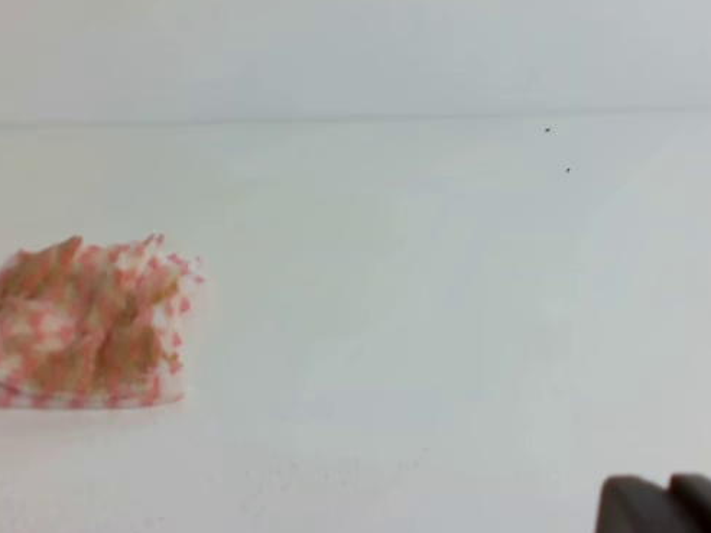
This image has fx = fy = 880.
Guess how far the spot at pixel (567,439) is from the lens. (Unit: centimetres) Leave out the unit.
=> 36.2
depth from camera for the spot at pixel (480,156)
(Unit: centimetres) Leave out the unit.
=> 55.3
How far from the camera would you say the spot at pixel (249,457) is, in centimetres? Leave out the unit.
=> 33.8
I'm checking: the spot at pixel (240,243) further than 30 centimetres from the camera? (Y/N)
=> Y.
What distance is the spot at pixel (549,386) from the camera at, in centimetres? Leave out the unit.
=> 38.7
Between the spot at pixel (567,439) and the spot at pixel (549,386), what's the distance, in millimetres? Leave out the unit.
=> 31
